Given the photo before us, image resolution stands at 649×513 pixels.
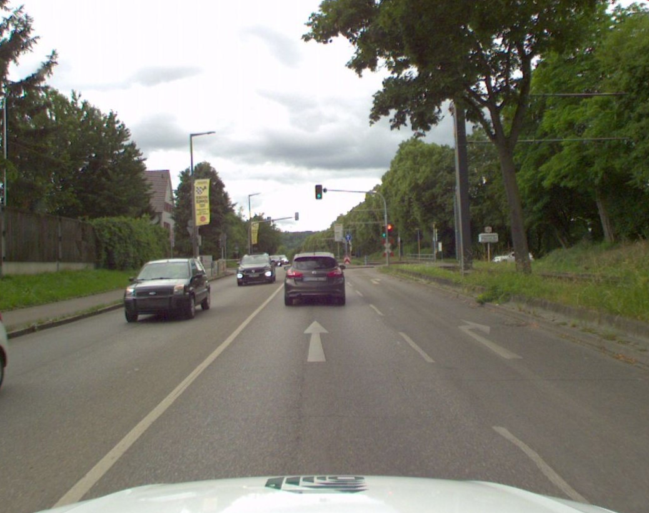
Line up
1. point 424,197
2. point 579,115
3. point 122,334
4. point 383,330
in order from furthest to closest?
point 424,197, point 579,115, point 122,334, point 383,330

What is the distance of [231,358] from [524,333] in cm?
543

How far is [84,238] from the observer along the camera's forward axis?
98.5 ft

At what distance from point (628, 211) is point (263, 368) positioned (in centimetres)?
3487

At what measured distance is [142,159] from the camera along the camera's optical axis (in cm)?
4014

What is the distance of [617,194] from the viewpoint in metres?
37.9

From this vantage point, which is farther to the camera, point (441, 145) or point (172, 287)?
point (441, 145)

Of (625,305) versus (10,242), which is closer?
(625,305)

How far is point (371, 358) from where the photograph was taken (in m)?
8.47

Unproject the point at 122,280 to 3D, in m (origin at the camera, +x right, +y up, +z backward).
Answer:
(-9.99, -1.19, -29.47)

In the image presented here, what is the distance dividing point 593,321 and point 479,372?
14.5 feet

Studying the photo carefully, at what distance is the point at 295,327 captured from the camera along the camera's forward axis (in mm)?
12246

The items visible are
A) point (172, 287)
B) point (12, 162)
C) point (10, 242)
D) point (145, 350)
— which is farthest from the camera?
point (12, 162)

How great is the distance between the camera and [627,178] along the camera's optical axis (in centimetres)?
3567

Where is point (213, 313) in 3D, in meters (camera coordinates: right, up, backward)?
(-2.95, -1.47, -15.85)

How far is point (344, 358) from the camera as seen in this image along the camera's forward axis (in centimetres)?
854

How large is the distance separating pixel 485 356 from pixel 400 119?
11999 mm

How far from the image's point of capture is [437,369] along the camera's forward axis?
756 cm

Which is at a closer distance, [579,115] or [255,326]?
[255,326]

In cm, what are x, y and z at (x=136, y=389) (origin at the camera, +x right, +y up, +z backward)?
(-216, -149, -686)

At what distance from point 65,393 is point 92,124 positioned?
34.2m

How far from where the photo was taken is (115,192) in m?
37.8

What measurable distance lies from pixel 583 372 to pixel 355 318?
6.87 m
